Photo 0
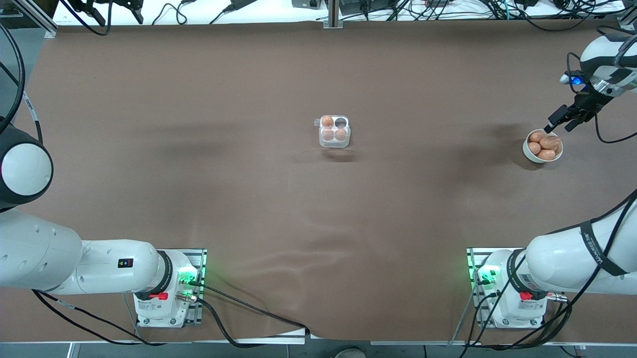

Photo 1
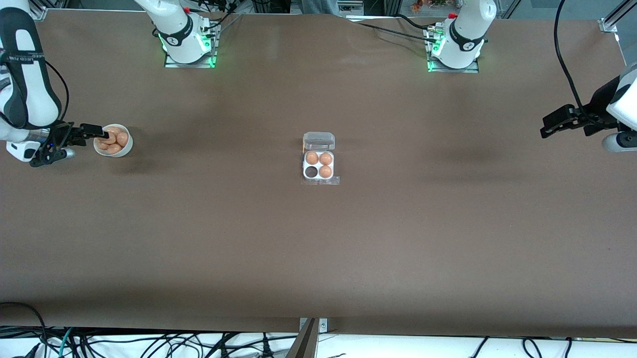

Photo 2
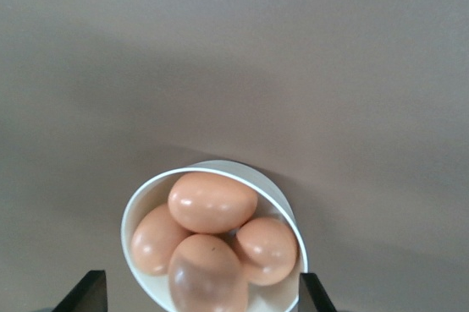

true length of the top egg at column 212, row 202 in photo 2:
2 in
